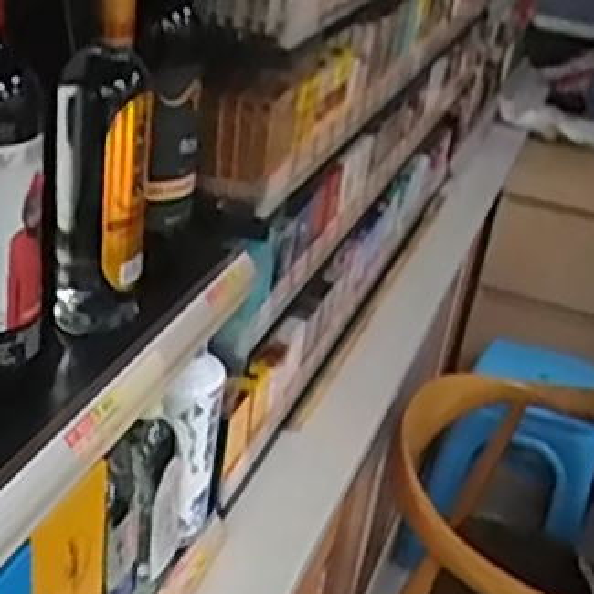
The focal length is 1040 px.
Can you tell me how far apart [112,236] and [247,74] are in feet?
0.764

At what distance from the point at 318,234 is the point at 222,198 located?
24.0 cm

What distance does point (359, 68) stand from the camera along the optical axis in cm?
111.2

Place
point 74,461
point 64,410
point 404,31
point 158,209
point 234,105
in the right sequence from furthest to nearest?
point 404,31 > point 234,105 > point 158,209 > point 64,410 > point 74,461

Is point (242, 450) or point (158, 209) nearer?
point (158, 209)

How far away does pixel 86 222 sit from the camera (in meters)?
0.706

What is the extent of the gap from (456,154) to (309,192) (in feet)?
3.196

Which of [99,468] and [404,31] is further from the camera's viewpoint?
[404,31]

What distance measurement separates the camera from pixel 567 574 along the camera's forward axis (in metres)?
1.618

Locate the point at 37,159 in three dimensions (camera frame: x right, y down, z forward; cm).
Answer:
(-14.4, -7.6, 57.7)

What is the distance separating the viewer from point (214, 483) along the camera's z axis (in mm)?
984

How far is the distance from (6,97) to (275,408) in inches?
26.32

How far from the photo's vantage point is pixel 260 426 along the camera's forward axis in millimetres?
1130

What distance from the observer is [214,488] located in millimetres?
990

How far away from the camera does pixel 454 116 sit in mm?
1892

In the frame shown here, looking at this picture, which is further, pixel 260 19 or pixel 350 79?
pixel 350 79

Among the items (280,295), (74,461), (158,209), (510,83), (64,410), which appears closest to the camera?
(74,461)

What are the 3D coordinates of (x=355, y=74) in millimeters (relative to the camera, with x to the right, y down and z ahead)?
(60, -232, 1108)

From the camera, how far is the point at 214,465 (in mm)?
969

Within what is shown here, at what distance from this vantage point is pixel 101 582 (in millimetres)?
770

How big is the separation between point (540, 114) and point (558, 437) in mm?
716

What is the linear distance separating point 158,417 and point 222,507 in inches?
8.77

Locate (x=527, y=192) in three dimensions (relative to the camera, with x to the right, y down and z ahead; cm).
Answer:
(47.9, -21.6, 222.9)
